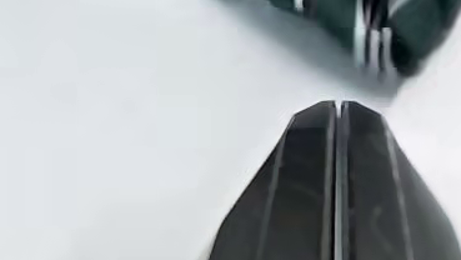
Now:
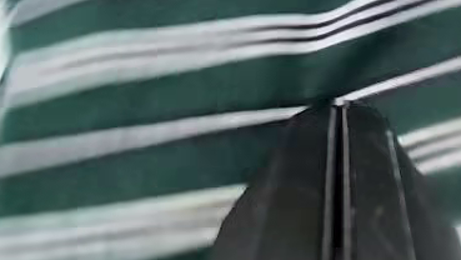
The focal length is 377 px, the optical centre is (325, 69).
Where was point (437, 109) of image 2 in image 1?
out of view
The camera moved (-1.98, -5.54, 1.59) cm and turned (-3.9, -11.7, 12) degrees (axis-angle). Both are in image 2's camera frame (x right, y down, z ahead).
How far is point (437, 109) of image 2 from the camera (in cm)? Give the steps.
Same point in image 1: out of view, so can't triangulate
Depth ≈ 9.4 cm
